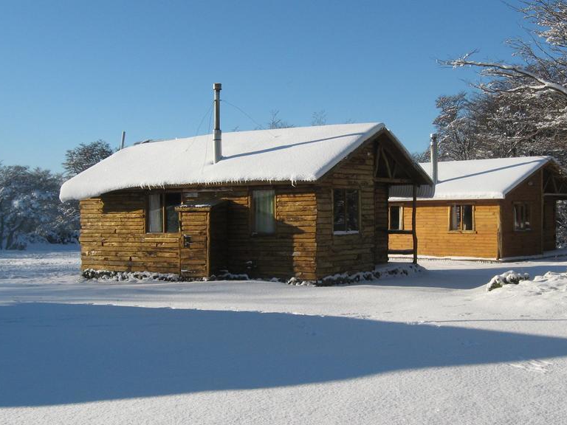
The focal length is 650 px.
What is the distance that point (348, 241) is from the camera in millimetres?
16886

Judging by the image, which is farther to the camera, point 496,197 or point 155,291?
point 496,197

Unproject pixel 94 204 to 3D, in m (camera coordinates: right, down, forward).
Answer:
(-5.63, -0.23, 19.61)

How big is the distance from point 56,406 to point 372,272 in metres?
12.7

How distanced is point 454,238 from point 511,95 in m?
14.4

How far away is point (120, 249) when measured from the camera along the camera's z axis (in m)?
19.0

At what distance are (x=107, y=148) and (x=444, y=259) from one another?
29071 millimetres

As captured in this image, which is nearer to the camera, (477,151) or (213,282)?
(213,282)

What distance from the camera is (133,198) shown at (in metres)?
18.8

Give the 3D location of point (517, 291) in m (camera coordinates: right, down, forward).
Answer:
(4.17, 1.40, 11.58)

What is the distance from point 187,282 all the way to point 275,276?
7.65ft

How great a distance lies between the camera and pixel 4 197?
150 feet

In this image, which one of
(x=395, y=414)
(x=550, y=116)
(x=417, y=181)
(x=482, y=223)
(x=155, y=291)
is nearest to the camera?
(x=395, y=414)

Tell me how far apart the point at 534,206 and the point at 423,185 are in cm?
722

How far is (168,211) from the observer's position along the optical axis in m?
18.3

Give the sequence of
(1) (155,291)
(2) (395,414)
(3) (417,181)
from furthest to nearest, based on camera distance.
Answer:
(3) (417,181) → (1) (155,291) → (2) (395,414)

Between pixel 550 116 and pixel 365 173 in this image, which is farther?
pixel 365 173

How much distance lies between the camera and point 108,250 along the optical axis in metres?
19.3

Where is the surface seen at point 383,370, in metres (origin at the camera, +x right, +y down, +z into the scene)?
(1.00, 1.57, 6.51)

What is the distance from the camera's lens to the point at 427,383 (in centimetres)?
600

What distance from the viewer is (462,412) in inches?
204

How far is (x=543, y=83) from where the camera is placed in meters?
10.9

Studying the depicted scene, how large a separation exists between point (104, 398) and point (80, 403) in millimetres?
219
